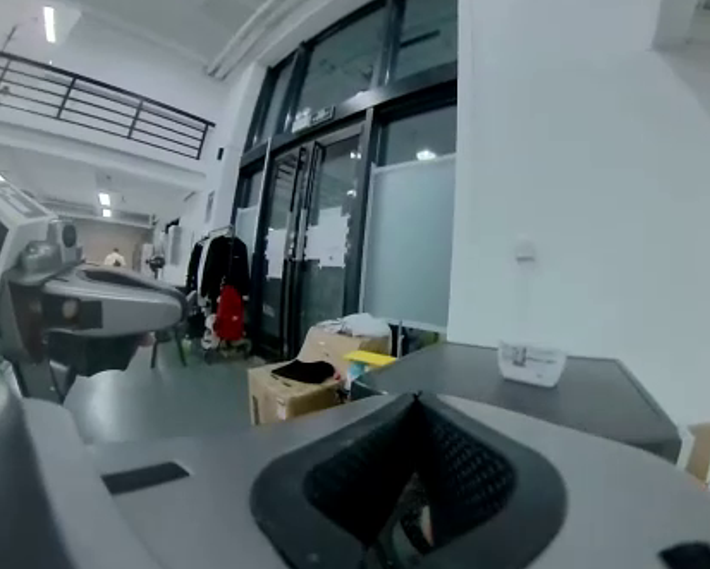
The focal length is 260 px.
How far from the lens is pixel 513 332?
1053 millimetres

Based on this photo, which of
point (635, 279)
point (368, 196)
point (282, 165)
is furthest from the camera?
point (282, 165)

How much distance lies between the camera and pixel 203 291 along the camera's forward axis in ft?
9.12

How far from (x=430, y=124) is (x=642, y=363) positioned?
7.001ft

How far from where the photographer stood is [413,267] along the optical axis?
1835 millimetres

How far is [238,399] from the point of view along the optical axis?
205.0 centimetres

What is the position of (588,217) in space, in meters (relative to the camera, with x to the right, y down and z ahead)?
(0.998, -0.288, 0.804)

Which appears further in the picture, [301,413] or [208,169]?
[208,169]

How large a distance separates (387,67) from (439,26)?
0.67 meters

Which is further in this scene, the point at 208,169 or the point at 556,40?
the point at 208,169

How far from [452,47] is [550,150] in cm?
160.8

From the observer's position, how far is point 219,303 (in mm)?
2761

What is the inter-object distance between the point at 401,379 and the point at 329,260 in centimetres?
189.1

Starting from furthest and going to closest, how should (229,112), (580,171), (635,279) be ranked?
(229,112)
(580,171)
(635,279)

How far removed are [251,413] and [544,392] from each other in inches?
63.03

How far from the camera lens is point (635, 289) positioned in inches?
26.50

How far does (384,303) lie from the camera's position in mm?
2003

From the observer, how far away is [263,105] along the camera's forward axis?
12.411ft

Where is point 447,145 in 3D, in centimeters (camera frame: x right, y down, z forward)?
(66.1, -106.1, 170.3)

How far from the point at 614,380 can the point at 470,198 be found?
1062mm

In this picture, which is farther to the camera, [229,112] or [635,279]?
[229,112]

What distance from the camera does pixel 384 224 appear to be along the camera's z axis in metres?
2.02

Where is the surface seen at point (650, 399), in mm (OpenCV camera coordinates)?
(527, 239, 264)
